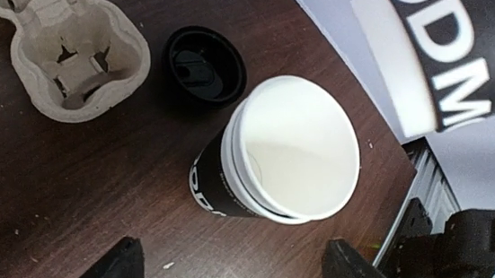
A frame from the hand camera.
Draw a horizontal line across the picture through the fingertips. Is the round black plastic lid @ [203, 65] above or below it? The round black plastic lid @ [203, 65] appears above the fingertips in the picture.
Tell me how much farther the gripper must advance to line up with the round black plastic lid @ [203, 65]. Around 23.0 centimeters forward.
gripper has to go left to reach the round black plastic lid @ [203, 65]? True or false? true
